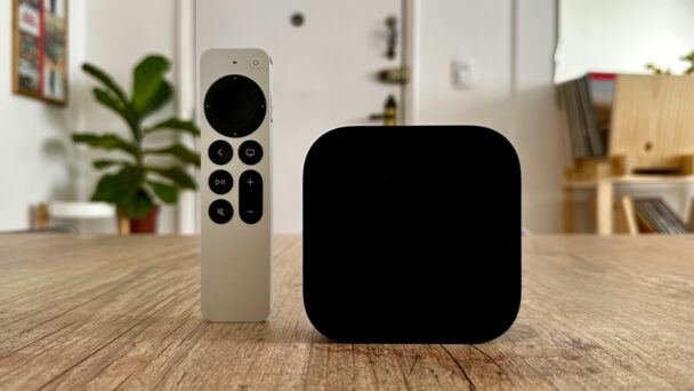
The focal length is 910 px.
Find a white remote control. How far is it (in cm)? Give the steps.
Position in the image: (235, 184)
Endpoints: (235, 49), (237, 319)
Size in pixels = sqrt((237 - 235)^2 + (319 - 49)^2) = 270 px
Real size: about 12.6 cm
Depth = focal length * real size / size in pixels = 910 * 12.6 / 270 = 42.5 cm
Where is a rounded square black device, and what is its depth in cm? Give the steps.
Position in the image: (411, 233)
Endpoints: (304, 268), (518, 201)
Size in pixels = sqrt((518 - 304)^2 + (268 - 201)^2) = 224 px
Real size: about 10.4 cm
Depth = focal length * real size / size in pixels = 910 * 10.4 / 224 = 42.2 cm
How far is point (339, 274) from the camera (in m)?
0.419
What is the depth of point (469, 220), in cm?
41.9
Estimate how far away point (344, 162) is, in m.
0.420
